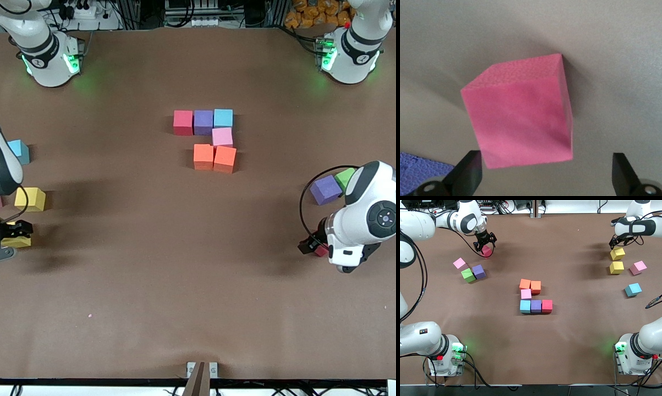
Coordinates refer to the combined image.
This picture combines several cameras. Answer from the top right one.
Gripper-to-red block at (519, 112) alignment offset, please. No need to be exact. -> Shift it 2 cm left and 4 cm up.
